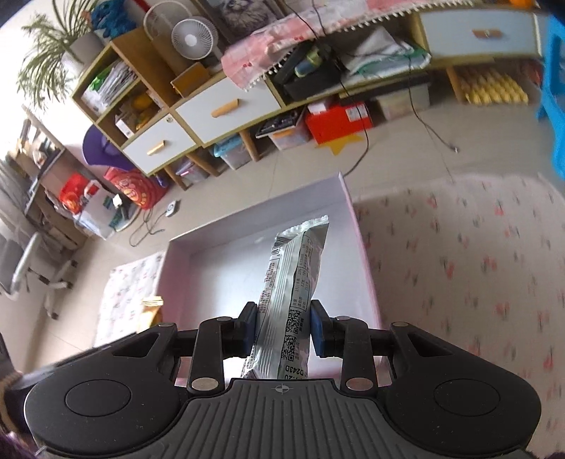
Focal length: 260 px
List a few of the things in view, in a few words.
Wrapped packet, white box, fan, plant, drawers
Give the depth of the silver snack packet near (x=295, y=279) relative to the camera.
136 mm.
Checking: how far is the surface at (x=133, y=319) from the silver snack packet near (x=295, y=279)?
367 mm.
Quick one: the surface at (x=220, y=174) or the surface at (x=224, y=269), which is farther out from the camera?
The surface at (x=220, y=174).
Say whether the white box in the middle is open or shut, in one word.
Open
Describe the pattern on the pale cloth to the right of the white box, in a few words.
Small scattered reddish and grey marks
